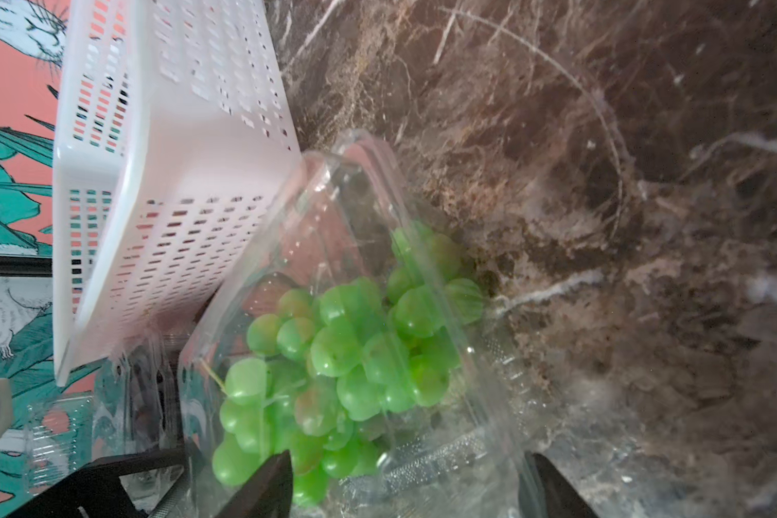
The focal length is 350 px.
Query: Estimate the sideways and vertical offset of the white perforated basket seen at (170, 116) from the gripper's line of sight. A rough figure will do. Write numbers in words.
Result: ninety-eight millimetres to the left and seventy-eight millimetres up
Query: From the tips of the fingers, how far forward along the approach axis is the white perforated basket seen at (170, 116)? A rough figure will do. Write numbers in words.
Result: ninety-four millimetres
